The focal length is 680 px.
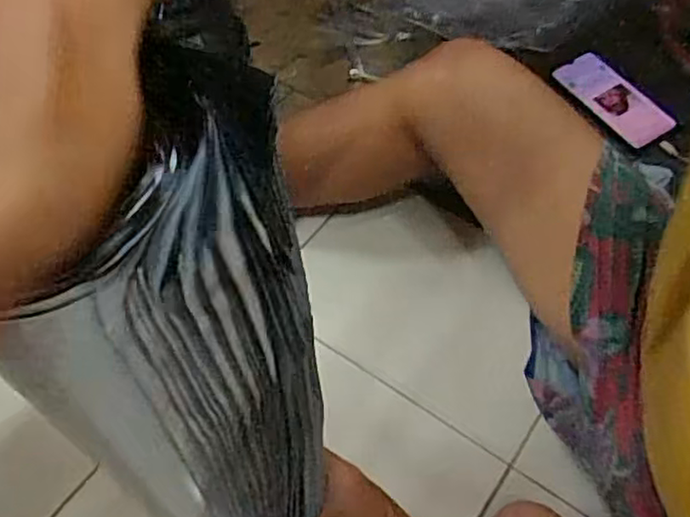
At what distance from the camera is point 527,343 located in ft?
2.201

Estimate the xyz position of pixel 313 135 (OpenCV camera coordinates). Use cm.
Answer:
(-3.0, -11.9, 66.0)

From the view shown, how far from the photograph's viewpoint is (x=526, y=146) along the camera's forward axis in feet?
2.110

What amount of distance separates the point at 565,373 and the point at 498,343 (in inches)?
3.02

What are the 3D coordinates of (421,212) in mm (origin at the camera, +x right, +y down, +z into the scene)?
(86, -52, 762)

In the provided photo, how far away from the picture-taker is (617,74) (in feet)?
2.799

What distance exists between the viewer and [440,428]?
638 millimetres

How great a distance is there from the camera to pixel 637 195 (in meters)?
0.572

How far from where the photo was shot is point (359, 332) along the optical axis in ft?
2.268

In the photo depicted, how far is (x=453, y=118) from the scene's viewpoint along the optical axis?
2.112 ft

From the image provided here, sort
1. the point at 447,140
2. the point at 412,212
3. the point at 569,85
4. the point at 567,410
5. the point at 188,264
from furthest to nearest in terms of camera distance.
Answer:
the point at 569,85
the point at 412,212
the point at 447,140
the point at 567,410
the point at 188,264

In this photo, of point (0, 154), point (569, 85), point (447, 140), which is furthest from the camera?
point (569, 85)

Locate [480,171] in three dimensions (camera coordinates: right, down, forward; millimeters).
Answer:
(132, -85, 659)

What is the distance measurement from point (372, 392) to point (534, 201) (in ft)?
0.801

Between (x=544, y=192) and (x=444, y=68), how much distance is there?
0.500ft

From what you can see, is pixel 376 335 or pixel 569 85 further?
pixel 569 85

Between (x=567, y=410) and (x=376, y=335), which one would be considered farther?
(x=376, y=335)

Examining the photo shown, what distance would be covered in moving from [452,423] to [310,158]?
28.7cm

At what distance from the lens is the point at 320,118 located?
2.168 feet

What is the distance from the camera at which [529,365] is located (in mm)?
647

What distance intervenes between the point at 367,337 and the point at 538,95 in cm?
28.7

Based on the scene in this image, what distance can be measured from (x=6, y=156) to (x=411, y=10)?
0.844 metres

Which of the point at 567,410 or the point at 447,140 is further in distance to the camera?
the point at 447,140
